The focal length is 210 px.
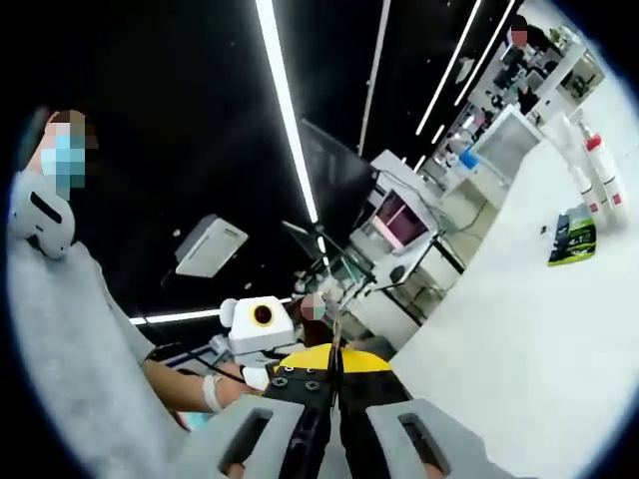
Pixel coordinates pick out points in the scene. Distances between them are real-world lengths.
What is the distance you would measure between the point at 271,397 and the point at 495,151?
4.436 feet

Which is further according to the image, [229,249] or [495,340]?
[229,249]

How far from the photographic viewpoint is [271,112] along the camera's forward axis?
6.346 feet

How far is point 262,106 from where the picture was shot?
1791 mm

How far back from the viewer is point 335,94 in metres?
2.319

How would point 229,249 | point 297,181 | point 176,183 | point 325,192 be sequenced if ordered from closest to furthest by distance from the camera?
point 325,192 → point 176,183 → point 229,249 → point 297,181

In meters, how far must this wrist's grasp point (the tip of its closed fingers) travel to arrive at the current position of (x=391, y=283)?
0.660

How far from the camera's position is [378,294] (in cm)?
182.2

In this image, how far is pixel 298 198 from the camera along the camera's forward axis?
365.5cm

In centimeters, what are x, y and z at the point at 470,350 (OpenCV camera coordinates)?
(24.3, 17.7, 28.5)

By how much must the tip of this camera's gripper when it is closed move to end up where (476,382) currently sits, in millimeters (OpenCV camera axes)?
(200, 139, 83)

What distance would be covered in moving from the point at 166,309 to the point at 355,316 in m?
3.508

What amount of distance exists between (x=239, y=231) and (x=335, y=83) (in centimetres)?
238.4

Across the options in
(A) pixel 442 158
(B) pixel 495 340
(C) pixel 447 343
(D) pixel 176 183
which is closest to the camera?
(B) pixel 495 340

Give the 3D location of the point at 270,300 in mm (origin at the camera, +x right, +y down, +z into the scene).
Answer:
(-74, 59, 236)

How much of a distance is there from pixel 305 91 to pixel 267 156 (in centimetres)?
97.5

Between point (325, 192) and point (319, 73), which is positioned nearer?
point (325, 192)

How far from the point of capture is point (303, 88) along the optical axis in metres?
1.921

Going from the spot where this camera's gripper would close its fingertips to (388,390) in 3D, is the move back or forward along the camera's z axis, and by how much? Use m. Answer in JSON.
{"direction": "back", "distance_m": 0.064}

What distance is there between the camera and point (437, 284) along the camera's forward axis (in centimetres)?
195.7

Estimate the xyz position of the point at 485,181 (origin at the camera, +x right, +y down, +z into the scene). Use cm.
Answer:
(202.1, -92.2, 215.5)

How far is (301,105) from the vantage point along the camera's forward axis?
2.141m

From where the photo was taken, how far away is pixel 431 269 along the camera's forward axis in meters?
1.974

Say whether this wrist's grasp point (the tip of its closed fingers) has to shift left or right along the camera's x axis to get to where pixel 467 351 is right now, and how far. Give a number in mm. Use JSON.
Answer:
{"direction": "right", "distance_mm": 230}

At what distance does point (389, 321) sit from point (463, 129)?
5498mm

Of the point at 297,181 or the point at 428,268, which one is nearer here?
the point at 428,268

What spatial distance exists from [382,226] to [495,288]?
70.2cm
